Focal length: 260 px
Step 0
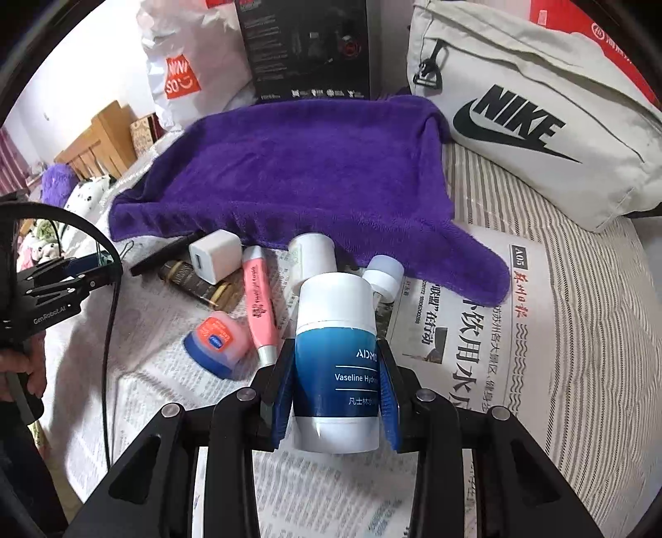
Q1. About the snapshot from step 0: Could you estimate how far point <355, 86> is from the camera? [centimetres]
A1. Looks like 30.9 cm.

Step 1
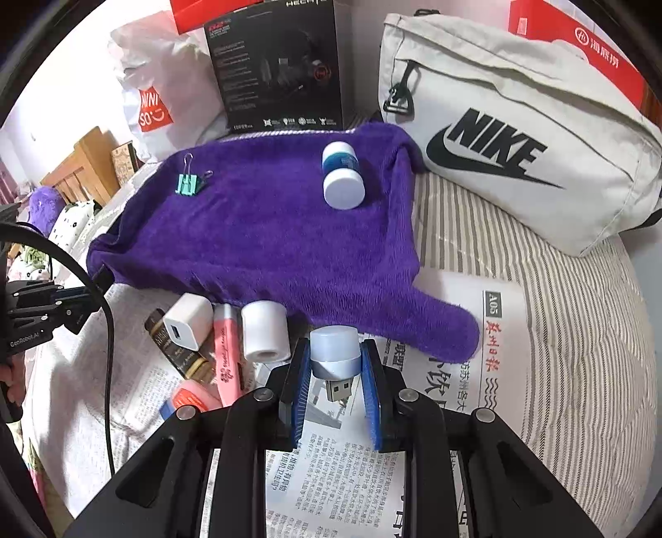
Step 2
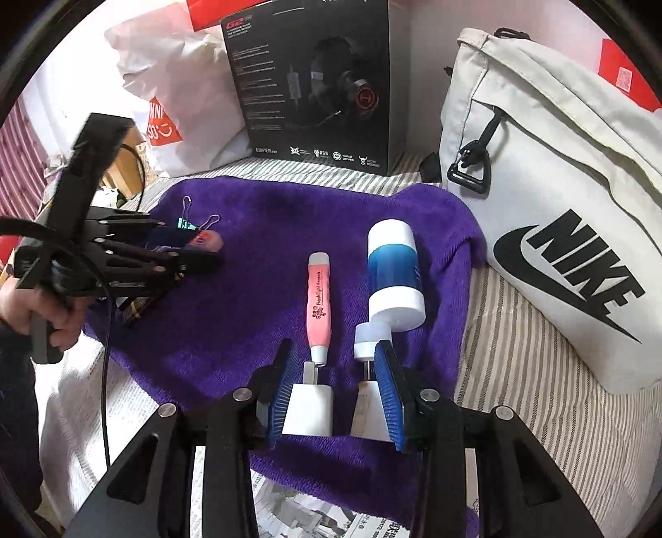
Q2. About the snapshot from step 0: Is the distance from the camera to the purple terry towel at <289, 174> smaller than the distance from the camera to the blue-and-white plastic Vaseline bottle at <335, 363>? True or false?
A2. False

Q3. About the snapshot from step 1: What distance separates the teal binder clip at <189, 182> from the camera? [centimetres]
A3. Around 26.5 cm.

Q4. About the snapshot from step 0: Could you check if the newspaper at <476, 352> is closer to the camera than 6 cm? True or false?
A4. False

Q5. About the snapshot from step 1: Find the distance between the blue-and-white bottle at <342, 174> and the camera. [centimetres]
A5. 20.0 cm from the camera.

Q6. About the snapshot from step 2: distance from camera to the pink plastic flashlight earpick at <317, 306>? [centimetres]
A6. That's 17.0 cm.

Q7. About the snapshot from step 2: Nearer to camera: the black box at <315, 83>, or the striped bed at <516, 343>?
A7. Should be the striped bed.

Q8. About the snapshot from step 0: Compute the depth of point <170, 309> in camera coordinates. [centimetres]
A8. Roughly 16.8 cm.

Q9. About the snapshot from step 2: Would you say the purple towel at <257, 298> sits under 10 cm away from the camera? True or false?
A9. False

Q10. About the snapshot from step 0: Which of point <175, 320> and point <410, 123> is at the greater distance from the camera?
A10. Point <410, 123> is further.

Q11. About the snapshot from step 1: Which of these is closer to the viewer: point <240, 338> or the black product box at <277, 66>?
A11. That's point <240, 338>.

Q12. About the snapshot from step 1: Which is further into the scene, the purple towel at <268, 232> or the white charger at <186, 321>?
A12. The purple towel is further away.

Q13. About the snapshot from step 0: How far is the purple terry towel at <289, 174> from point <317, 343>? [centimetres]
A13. The distance is about 19.1 cm.

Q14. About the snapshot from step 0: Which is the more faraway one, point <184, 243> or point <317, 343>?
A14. Point <184, 243> is more distant.

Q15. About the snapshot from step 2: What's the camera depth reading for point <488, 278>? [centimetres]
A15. 19.2 cm from the camera.

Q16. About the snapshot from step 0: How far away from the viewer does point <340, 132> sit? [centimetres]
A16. I'd say 26.3 cm.

